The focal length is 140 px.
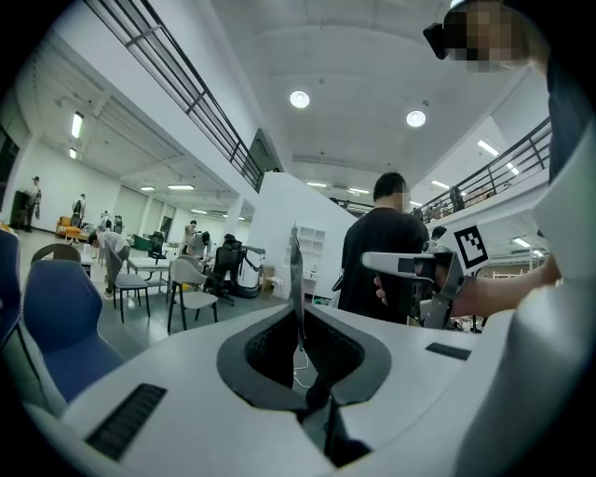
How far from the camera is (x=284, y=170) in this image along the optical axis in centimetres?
750.4

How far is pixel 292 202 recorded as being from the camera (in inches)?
186.10

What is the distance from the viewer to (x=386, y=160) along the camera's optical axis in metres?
5.909

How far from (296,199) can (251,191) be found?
1543 mm

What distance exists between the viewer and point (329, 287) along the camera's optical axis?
4.085m

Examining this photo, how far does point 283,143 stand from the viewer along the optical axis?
613.6 centimetres

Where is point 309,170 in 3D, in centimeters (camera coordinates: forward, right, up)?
(844.7, 67.7, 427.3)

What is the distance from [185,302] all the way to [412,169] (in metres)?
9.249

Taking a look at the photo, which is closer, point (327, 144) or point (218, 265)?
point (218, 265)

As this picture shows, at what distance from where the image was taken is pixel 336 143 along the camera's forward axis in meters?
5.860

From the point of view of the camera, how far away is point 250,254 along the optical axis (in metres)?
3.172

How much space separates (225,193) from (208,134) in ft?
7.857

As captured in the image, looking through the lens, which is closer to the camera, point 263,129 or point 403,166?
point 263,129

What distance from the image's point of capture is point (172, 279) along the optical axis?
1157 millimetres

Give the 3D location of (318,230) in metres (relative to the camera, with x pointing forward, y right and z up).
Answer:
(4.447, 0.605, 0.215)

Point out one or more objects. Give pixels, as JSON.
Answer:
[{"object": "tea bag", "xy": [294, 271]}]

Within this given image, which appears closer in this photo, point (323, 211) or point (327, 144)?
point (323, 211)

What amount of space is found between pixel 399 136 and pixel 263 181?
5.827 m
